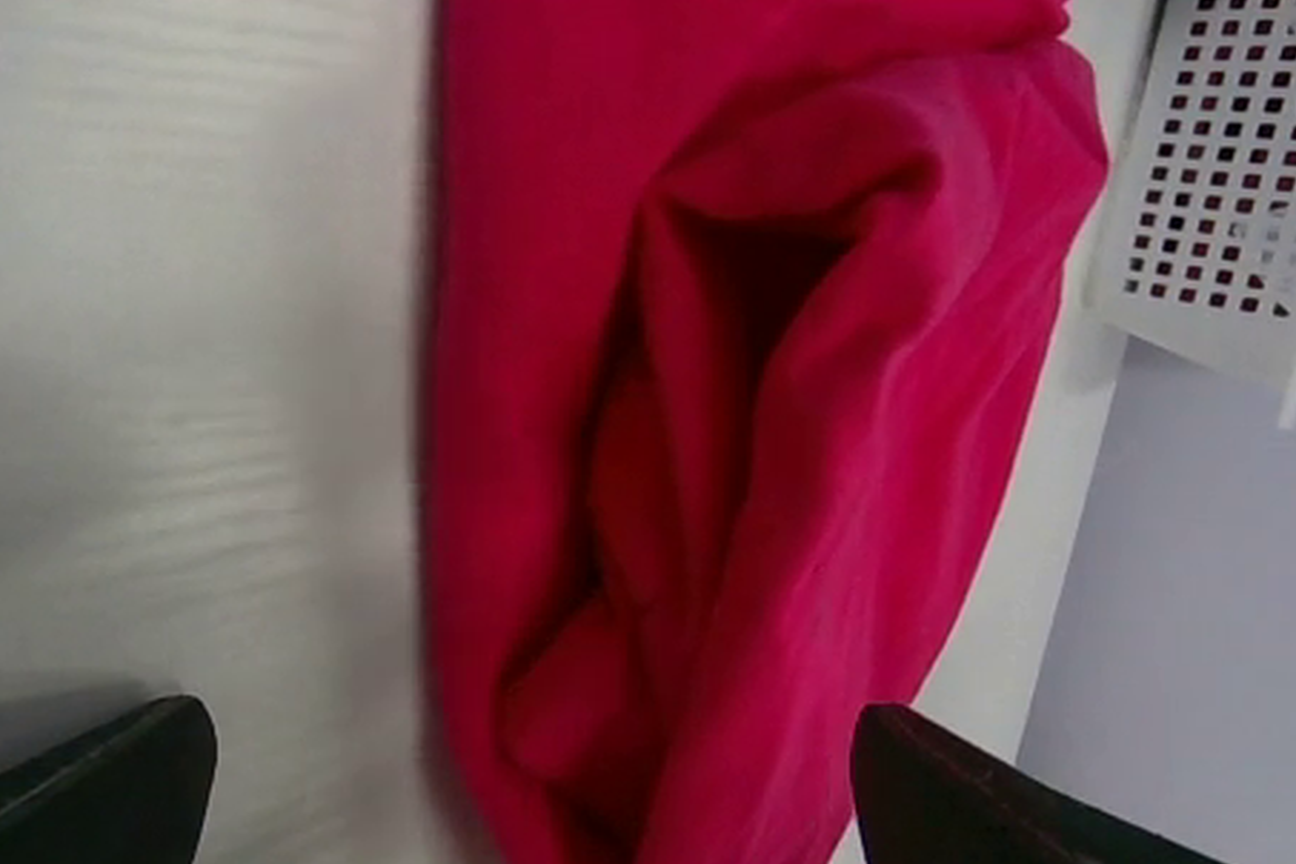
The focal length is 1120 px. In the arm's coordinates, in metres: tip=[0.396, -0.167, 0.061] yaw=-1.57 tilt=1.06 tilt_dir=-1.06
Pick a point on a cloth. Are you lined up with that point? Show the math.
Cloth: at (773, 161)
Going straight down, the gripper lands at: (329, 650)
Offset right in the image ≈ 0.054 m
Offset up in the image ≈ 0.067 m
Image right, in the arm's axes = (cos(yaw), sin(yaw)) = (cos(-1.57), sin(-1.57)) = (0.001, -1.000)
Image up, in the arm's axes = (-sin(yaw), cos(yaw)) = (1.000, 0.001)
Move = offset right × image right + offset up × image up = 0.054 × (0.001, -1.000) + 0.067 × (1.000, 0.001) = (0.067, -0.054) m
New position = tip + move = (0.396, -0.167) + (0.067, -0.054) = (0.463, -0.221) m
Length of the move = √(0.067² + (-0.054)²) = 0.086 m
Lined up (within 0.02 m)? 0.086 ≥ 0.02, so no
